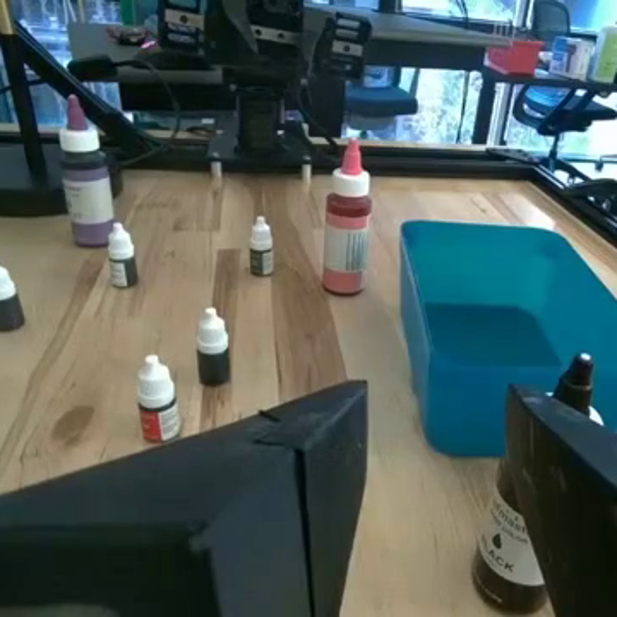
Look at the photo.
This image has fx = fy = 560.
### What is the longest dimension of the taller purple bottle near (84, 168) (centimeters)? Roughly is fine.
It's about 12 cm long.

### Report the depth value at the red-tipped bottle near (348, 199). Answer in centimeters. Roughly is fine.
The depth is 41 cm.

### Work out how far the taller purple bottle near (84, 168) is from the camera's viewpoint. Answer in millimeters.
443 mm or so.

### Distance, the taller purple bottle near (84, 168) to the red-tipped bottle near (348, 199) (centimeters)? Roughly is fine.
It's about 22 cm.

